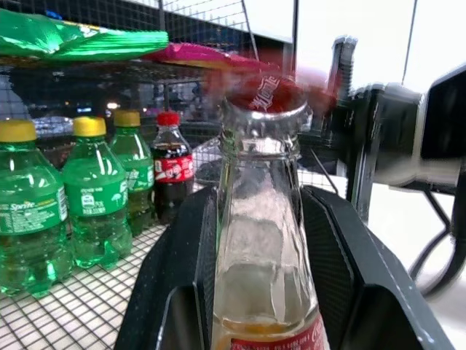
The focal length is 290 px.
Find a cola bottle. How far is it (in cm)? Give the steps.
Pixel: (173, 169)
Edge pixels: (154, 168), (193, 166)
Size in the image = √((193 - 154)² + (168 - 166)²) = 39 px
True size ≈ 5.9 cm
Distance = focal length · true size / size in the image = 290 · 5.9 / 39 = 43.9 cm
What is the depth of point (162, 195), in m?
0.44
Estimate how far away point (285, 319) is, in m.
0.09
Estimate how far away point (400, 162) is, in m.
0.14
